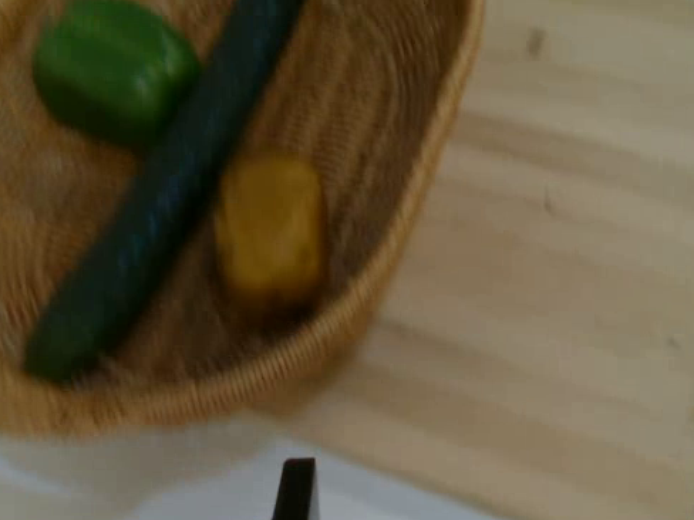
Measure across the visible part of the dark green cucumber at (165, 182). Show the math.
Physical size ≈ 3.8 cm
Edges: (142, 168), (205, 207)
Size in the image = √((205 − 142)² + (207 − 168)²) = 74 px
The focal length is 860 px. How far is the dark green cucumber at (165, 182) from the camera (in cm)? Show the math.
Depth = focal length × physical size / size in the image = 860 × 3.8 / 74 = 44.2 cm
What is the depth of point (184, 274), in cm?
45.7
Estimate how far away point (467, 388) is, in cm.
44.2
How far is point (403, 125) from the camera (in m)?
0.494
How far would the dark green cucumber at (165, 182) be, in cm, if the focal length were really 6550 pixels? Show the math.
Depth = focal length × physical size / size in the image = 6550 × 3.8 / 74 = 336.4 cm
